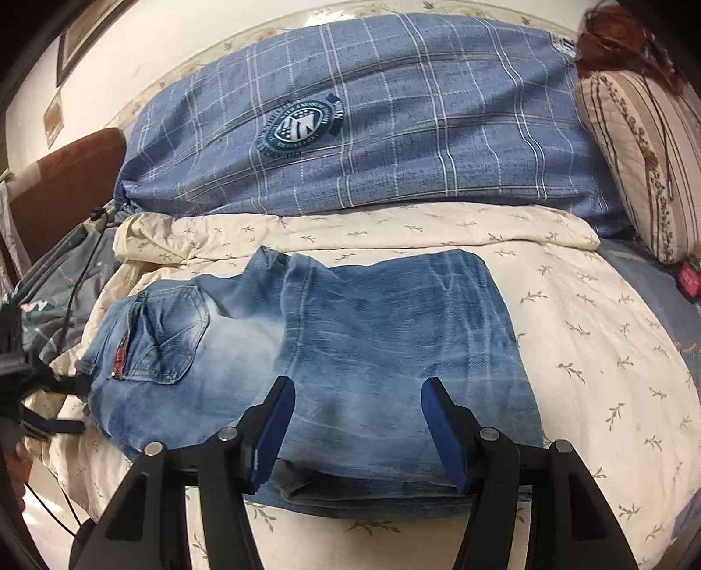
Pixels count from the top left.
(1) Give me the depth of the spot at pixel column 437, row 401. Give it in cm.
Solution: The spot at pixel column 437, row 401 sits about 9.4 cm away.
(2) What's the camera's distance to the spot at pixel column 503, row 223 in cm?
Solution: Estimated at 28.3 cm.
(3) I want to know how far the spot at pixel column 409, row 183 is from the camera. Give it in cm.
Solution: About 35.1 cm from the camera.
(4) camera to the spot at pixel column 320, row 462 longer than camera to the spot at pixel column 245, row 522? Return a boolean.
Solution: true
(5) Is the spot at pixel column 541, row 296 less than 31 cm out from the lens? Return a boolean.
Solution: true
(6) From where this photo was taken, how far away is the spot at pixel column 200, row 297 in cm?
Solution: The depth is 22.5 cm.
